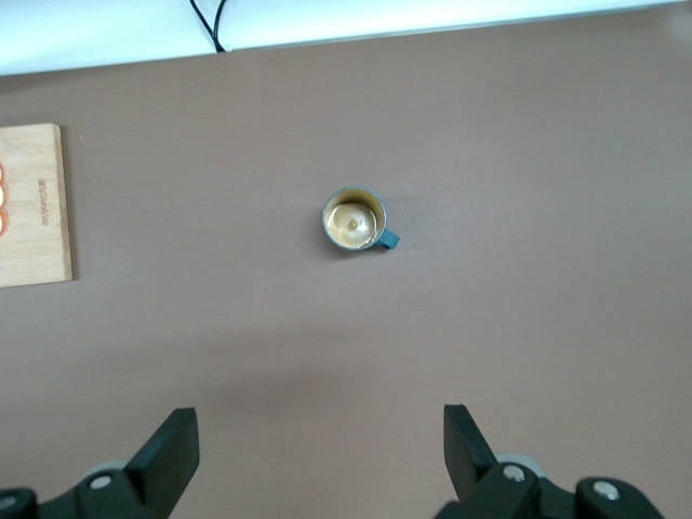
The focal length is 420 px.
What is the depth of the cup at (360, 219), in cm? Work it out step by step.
True span ≈ 9.1 cm
Opposite edges: (360, 187), (360, 250)
Span in the image = 250 − 187 = 63 px
Depth = focal length × true span ÷ span in the image = 420 × 9.1 ÷ 63 = 60.7 cm
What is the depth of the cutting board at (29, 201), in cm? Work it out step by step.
True span ≈ 23.6 cm
Opposite edges: (23, 126), (36, 283)
Span in the image = √((36 − 23)² + (283 − 126)²) = 158 px
Depth = focal length × true span ÷ span in the image = 420 × 23.6 ÷ 158 = 62.7 cm
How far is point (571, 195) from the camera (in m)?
0.631
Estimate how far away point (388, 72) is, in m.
0.638
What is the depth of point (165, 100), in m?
0.639
